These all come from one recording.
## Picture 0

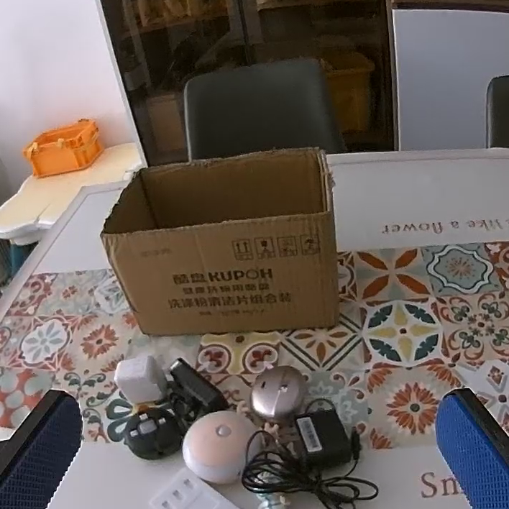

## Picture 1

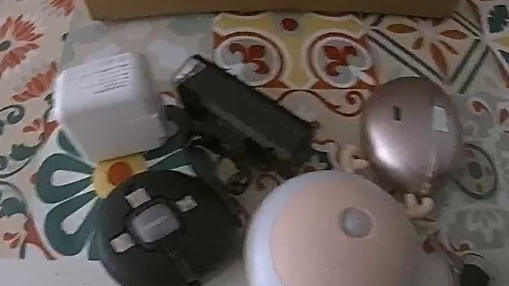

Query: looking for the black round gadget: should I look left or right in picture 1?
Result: Left
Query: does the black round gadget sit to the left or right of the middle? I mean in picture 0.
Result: Left
